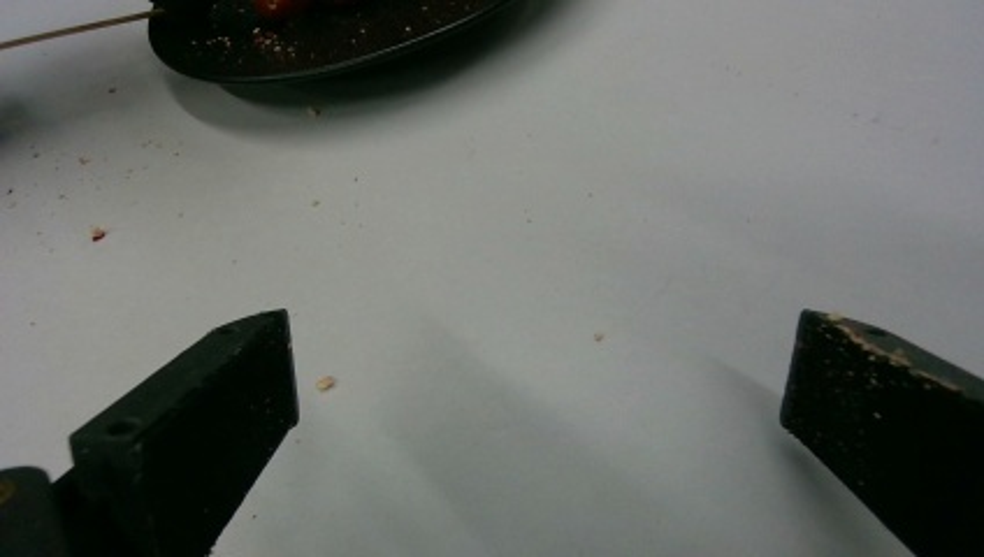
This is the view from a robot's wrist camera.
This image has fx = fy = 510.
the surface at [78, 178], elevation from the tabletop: 0 mm
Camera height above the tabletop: 110 mm
